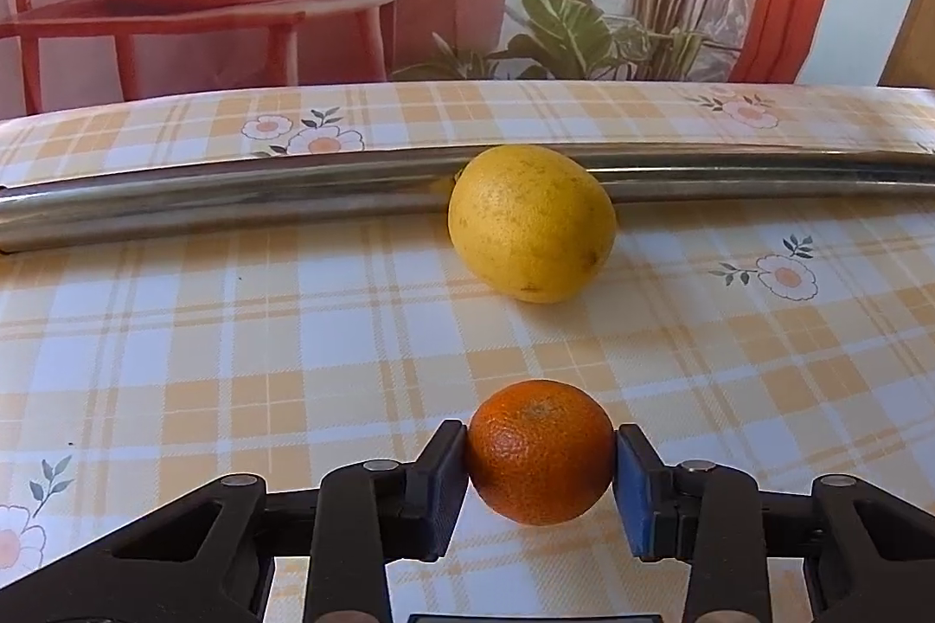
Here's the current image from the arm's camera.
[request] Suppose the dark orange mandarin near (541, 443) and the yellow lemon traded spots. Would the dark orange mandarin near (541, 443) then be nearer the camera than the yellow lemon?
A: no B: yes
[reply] A
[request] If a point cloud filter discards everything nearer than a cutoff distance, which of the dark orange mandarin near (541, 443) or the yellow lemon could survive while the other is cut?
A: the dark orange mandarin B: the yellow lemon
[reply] B
